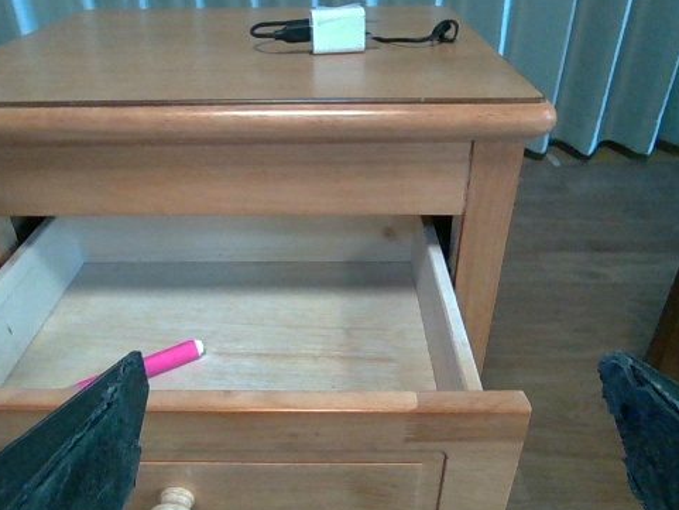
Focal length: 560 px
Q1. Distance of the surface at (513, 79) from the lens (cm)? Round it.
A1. Looking through the camera, the surface at (513, 79) is about 42 cm away.

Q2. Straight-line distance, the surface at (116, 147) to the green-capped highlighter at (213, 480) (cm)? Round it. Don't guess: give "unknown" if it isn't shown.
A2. unknown

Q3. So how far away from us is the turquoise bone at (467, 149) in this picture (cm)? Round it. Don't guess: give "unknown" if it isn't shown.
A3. unknown

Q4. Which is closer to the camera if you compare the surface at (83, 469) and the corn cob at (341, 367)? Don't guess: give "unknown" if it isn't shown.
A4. unknown

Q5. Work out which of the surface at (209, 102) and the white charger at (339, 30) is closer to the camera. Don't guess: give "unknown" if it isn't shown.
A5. From the camera's viewpoint, the closer of the surface at (209, 102) and the white charger at (339, 30) is the surface at (209, 102).

